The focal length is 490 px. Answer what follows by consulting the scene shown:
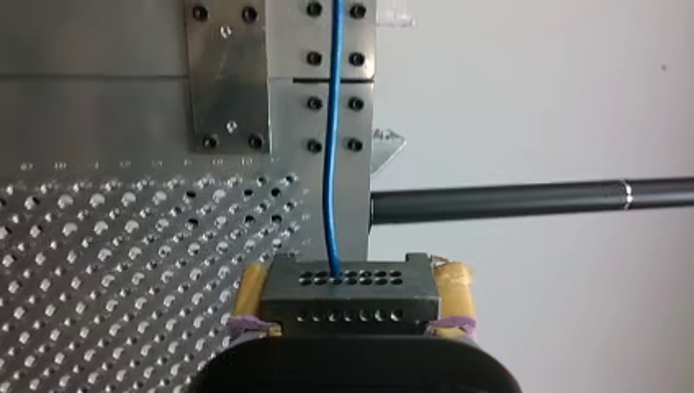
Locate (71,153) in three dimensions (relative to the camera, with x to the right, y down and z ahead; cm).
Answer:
(-18.2, -3.7, 32.4)

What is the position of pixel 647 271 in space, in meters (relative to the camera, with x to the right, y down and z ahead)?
(0.303, 0.062, 0.502)

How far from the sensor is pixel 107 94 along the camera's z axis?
0.32m

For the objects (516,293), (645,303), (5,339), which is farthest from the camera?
(645,303)

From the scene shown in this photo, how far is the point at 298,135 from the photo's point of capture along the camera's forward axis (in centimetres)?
35.2

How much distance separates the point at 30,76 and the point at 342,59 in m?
0.20

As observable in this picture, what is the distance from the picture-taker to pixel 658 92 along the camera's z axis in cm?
44.5

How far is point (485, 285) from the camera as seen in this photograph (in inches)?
18.37

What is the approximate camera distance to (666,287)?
0.52 metres

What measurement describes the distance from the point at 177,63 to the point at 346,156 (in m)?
0.13

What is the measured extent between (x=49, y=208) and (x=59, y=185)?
0.058ft

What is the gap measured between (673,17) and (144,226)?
18.62 inches

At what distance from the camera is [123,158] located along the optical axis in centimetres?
33.2

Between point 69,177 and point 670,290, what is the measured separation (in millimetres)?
565

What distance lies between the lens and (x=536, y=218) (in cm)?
45.3

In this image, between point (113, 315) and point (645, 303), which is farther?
point (645, 303)

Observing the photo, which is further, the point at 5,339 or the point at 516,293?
the point at 516,293

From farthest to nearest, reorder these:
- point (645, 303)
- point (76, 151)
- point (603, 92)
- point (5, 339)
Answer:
point (645, 303)
point (603, 92)
point (5, 339)
point (76, 151)

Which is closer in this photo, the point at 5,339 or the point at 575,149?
the point at 5,339

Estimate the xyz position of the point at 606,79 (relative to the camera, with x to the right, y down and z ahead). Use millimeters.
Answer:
(220, -112, 424)

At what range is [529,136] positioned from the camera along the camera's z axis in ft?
1.40

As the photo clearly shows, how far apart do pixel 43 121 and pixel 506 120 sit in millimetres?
343

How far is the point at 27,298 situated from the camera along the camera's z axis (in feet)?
1.14
